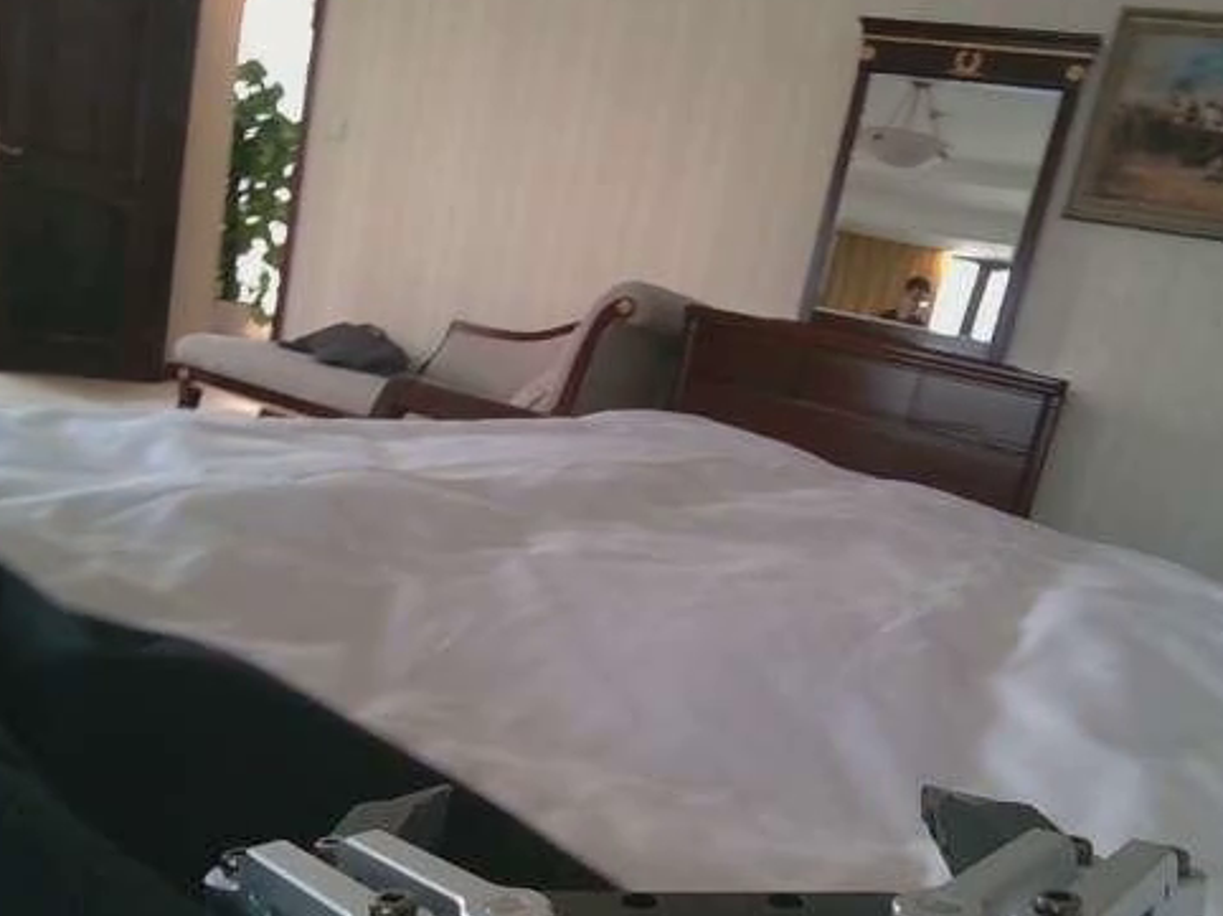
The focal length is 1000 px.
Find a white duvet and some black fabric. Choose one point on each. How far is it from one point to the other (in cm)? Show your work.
White duvet: pixel (693, 645), depth ≈ 47.7 cm
Black fabric: pixel (361, 348), depth ≈ 368.2 cm
Offset in the image plane ≈ 138.9 cm
Depth offset = 368.2 - 47.7 = 320.5 cm
Distance = sqrt(offset in the image plane^2 + depth offset^2) = sqrt(138.9^2 + 320.5^2) = 349.3 cm
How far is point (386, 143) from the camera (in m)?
4.066
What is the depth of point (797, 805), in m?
0.363
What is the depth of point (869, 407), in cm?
294.1
